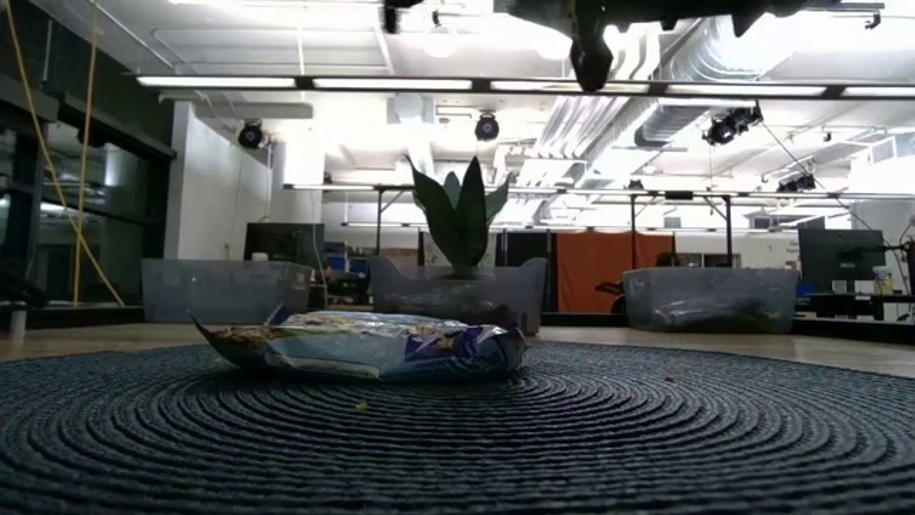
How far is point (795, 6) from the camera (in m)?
0.41
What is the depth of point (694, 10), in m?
0.41
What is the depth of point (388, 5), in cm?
53.7
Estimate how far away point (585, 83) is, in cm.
46.7
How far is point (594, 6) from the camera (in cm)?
42.0
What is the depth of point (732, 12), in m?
0.42
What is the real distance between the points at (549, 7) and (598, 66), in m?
0.07
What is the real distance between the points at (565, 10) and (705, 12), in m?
0.12
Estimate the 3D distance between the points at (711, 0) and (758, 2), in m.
0.04
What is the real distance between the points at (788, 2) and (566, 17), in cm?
19.4
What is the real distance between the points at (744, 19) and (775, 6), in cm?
4.0
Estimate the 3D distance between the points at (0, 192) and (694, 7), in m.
0.63
